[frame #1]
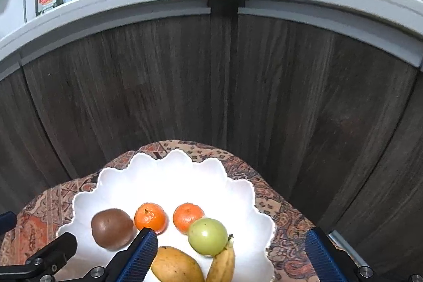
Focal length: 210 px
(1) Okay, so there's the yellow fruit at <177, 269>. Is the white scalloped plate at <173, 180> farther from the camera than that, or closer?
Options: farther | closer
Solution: farther
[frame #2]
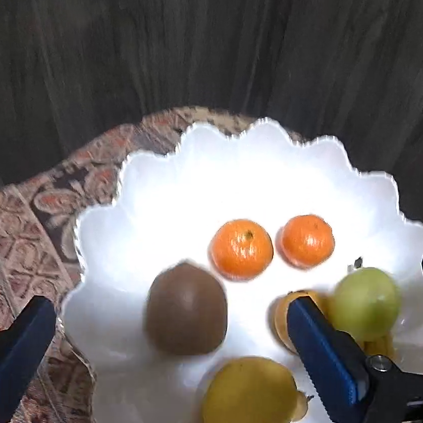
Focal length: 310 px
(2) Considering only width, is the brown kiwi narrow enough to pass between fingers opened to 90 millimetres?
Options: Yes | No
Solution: Yes
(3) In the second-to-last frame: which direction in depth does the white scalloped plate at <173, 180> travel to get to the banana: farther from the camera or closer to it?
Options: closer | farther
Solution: closer
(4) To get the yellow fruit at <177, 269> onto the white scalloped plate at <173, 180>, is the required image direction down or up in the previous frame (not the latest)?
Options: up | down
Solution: up
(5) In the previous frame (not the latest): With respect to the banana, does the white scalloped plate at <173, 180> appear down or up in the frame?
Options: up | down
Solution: up
